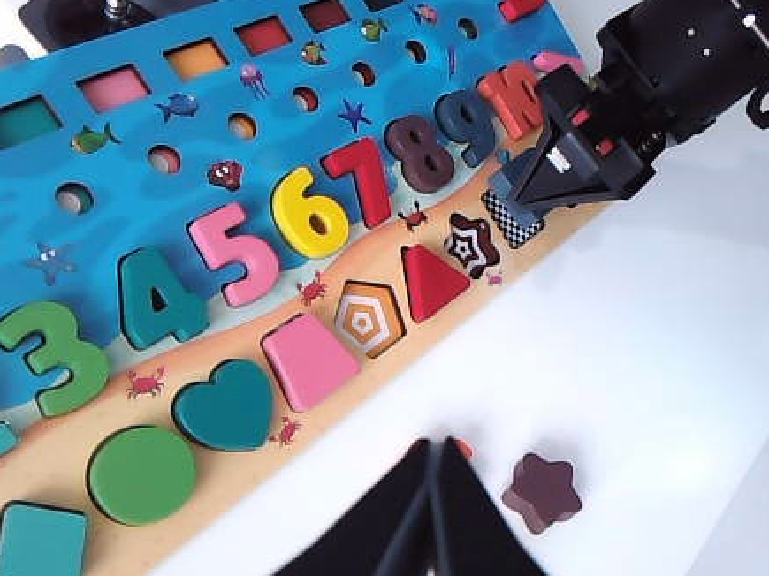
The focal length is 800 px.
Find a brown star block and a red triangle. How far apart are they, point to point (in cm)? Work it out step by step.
Brown star block: pixel (541, 495), depth ~ 36.6 cm
Red triangle: pixel (435, 283), depth ~ 40.3 cm
Offset in the image plane ~ 11.1 cm
Depth offset = 40.3 - 36.6 = 3.7 cm
Total distance = sqrt(offset in the image plane**2 + depth offset**2) = sqrt(11.1**2 + 3.7**2) = 11.7 cm
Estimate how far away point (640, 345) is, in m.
0.456
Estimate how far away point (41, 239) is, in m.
0.295
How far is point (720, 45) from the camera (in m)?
0.307
